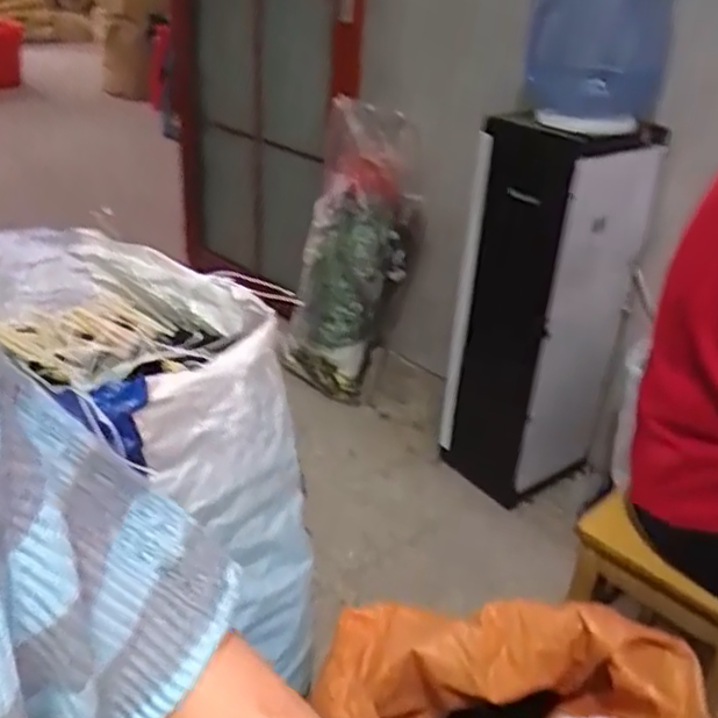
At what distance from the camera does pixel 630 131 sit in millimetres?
1338

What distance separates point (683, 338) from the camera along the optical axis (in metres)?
0.840

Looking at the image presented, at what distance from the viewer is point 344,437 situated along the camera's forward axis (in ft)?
6.042

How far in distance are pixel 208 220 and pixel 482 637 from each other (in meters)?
1.757

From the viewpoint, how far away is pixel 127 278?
78.3 cm

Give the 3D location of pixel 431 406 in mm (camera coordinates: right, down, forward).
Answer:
(180, 117, 1890)

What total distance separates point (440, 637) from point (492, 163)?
2.935ft

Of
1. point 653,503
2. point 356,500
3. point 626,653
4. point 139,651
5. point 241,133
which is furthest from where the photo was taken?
point 241,133

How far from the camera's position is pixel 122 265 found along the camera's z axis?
2.549 ft

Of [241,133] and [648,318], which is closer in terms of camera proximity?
[648,318]

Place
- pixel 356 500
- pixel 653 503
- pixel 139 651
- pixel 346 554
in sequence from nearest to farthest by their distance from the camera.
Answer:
pixel 139 651, pixel 653 503, pixel 346 554, pixel 356 500

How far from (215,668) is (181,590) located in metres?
0.040

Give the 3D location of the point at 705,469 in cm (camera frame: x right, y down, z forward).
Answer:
(37.6, 12.0, 82.4)

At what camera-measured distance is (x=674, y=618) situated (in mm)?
917

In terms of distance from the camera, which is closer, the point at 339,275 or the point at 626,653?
the point at 626,653

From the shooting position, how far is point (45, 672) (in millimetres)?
279

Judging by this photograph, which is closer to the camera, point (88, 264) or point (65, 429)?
point (65, 429)

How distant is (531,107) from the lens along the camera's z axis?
132.3 cm

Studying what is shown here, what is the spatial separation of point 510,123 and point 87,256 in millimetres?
838

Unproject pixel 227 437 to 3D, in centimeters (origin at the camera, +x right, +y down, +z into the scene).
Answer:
(-10.5, 6.3, 60.7)

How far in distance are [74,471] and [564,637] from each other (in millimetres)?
652

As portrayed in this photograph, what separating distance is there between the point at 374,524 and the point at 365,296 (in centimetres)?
54.5

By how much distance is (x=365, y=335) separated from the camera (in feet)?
6.139
